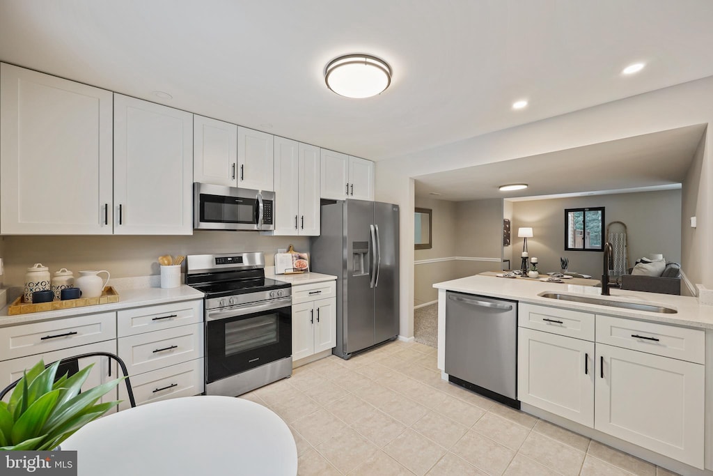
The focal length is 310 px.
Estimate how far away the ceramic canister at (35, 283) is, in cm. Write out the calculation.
Endpoints: (31, 266), (31, 302)
True span ≈ 23.7 cm
Span in the image = 302 - 266 = 36 px
Distance from the camera = focal length × true span / span in the image = 310 × 23.7 / 36 = 204.1 cm
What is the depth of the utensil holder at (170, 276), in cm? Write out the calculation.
Endpoints: (170, 265), (170, 288)
True span ≈ 20.8 cm
Span in the image = 288 - 265 = 23 px
Distance from the camera = focal length × true span / span in the image = 310 × 20.8 / 23 = 280.3 cm
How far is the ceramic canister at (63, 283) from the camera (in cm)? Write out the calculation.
Endpoints: (61, 268), (60, 299)
True span ≈ 22.1 cm
Span in the image = √((61 - 60)² + (299 - 268)²) = 31 px
Distance from the camera = focal length × true span / span in the image = 310 × 22.1 / 31 = 221.0 cm
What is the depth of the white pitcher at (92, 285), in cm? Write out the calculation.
Endpoints: (74, 283), (108, 283)
True span ≈ 23.5 cm
Span in the image = 108 - 74 = 34 px
Distance from the camera = focal length × true span / span in the image = 310 × 23.5 / 34 = 214.3 cm
